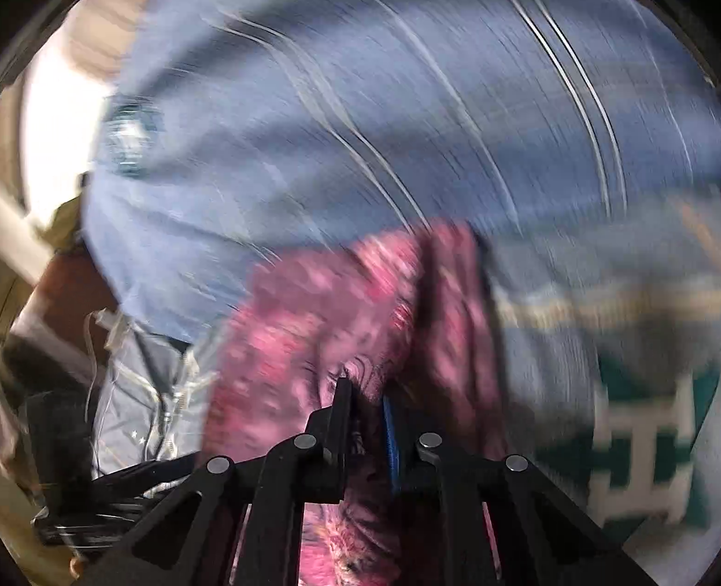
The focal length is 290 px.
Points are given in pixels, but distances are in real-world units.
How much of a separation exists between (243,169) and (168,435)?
440 millimetres

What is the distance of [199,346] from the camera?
447 mm

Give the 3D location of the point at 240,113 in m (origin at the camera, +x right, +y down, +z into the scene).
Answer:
(-0.100, -0.153, 0.189)

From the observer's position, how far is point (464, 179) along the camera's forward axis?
170 millimetres

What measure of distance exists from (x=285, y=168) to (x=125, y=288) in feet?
1.805

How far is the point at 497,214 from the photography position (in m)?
0.176

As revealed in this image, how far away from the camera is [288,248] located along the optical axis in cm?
26.6

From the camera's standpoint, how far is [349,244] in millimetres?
240

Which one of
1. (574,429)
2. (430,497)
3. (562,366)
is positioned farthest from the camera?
(562,366)

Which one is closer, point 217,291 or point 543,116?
point 543,116

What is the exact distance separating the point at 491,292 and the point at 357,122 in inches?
5.63

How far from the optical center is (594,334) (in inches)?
4.44

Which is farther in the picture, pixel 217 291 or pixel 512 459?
pixel 217 291

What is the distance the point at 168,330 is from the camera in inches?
19.67

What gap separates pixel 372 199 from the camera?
0.671 ft

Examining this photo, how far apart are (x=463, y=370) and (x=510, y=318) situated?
0.048 metres

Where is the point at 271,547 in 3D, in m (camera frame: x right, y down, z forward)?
(-0.018, 0.051, 0.038)

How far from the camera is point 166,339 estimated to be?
1.713 feet

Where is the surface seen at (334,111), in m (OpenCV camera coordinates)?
(-0.018, -0.127, 0.168)

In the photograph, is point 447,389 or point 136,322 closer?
point 447,389

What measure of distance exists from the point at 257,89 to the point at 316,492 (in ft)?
0.823

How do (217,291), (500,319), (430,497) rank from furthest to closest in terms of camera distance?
(217,291) → (500,319) → (430,497)

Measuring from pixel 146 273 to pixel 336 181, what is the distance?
422mm
